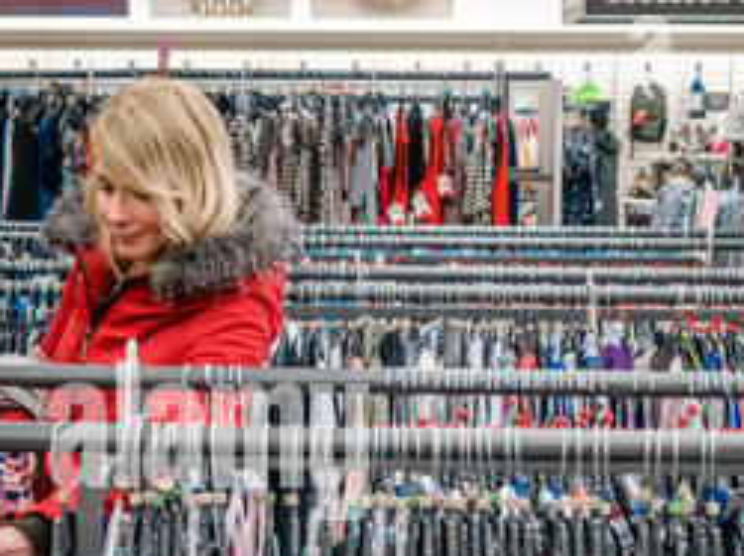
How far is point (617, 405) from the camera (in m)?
2.98
